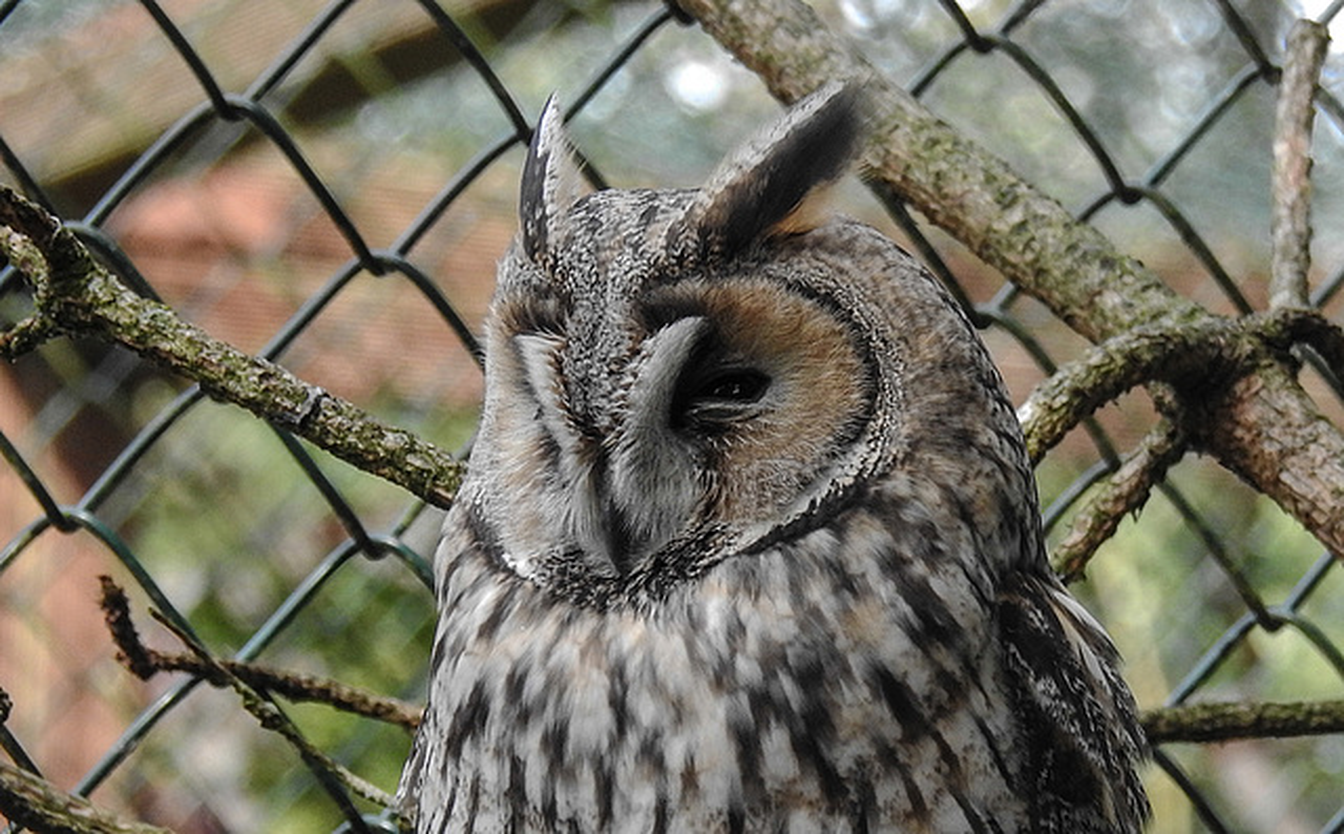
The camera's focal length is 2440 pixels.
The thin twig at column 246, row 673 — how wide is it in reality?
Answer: 0.5 cm.
